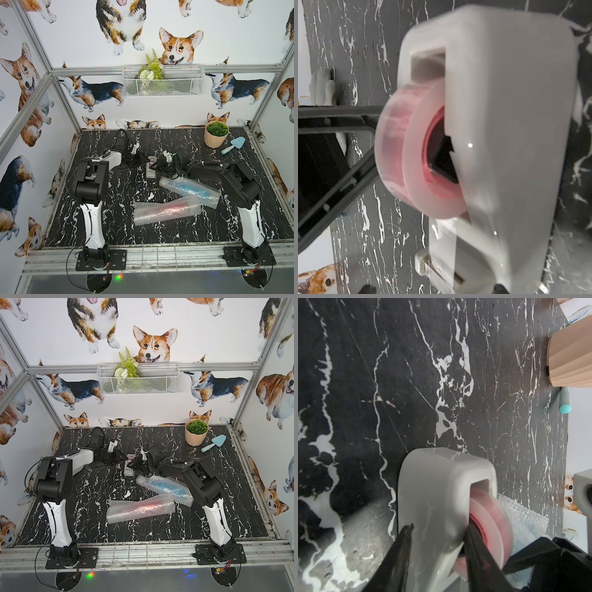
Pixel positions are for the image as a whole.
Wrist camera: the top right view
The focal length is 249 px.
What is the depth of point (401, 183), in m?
0.083
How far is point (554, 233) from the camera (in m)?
0.111
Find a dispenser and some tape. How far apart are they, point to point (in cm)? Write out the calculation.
Dispenser: at (511, 122), depth ≈ 8.2 cm
Tape: at (415, 160), depth ≈ 8.1 cm
Offset in the image plane ≈ 3.3 cm
Depth offset = 8.2 - 8.1 = 0.1 cm
Straight-line distance = √(offset in the image plane² + depth offset²) = √(3.3² + 0.1²) = 3.3 cm
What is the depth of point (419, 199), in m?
0.084
